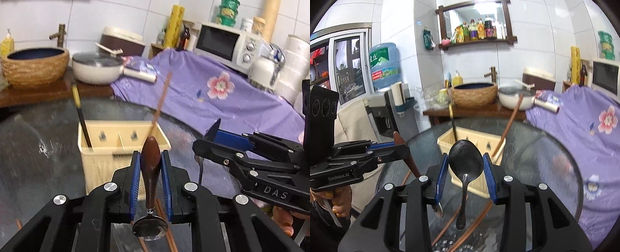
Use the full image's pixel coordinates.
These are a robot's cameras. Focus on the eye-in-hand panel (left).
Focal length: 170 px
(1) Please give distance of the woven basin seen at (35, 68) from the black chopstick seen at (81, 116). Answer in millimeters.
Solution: 531 mm
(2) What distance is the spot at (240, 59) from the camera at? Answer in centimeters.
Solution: 80.7 cm
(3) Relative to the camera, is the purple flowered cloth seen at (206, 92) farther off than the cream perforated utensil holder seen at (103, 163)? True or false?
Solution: true
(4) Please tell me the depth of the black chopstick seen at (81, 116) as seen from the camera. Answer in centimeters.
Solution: 24.8 cm
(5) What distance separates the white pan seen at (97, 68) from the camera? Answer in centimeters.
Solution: 70.4 cm
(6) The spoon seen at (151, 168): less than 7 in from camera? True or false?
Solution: true
